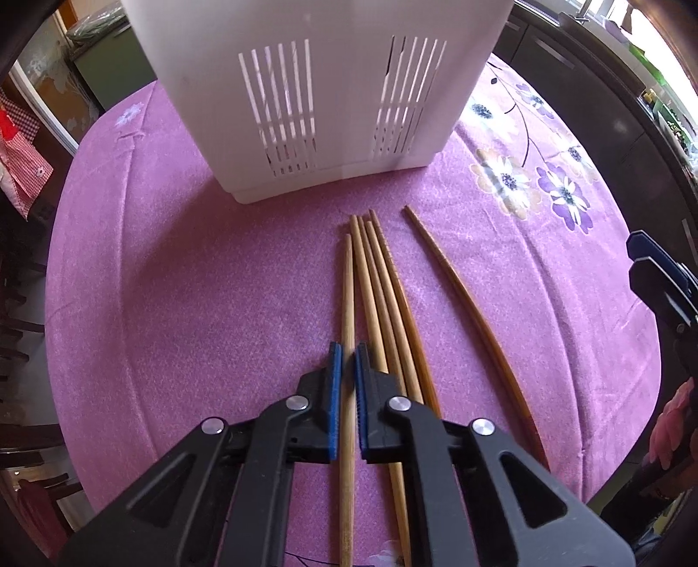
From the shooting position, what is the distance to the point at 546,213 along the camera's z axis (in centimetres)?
15.8

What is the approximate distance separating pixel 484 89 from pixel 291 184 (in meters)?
0.239

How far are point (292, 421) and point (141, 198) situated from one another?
7.49 inches

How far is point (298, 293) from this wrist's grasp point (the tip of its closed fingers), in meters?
0.040

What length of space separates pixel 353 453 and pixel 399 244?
0.114 metres

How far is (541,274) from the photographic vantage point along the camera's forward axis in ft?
0.475

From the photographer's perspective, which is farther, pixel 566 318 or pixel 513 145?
pixel 513 145

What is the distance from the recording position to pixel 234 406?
0.392 feet

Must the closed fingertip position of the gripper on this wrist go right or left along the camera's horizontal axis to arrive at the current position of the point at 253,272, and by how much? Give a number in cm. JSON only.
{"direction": "left", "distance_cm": 4.9}

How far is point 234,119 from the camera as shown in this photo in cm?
8.5

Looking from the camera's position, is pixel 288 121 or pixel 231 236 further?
pixel 231 236

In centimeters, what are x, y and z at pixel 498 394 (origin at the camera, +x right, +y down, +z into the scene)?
(8.6, 6.1, 12.5)

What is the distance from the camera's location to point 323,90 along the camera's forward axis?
0.084 metres

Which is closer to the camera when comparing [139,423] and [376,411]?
[376,411]

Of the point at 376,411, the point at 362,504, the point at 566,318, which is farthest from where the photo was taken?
the point at 566,318

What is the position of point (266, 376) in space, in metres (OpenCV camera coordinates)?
(-0.040, 0.045, 0.125)

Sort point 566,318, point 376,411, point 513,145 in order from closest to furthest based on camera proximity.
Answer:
point 376,411
point 566,318
point 513,145

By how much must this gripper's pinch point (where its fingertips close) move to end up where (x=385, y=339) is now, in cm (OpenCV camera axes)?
(2.0, -0.9, -0.1)

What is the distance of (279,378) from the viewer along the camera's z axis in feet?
0.409

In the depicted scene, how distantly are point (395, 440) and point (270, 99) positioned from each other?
0.124 meters

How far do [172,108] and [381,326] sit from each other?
273mm

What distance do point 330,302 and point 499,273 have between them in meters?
0.102

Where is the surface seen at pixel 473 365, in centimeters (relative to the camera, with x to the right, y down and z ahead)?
(6.9, 4.3, 12.9)

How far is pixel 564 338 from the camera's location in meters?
0.134

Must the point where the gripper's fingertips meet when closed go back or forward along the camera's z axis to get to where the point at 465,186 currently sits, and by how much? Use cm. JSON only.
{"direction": "forward", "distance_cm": 2.8}

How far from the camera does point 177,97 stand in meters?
0.063

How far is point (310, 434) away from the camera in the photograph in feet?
0.228
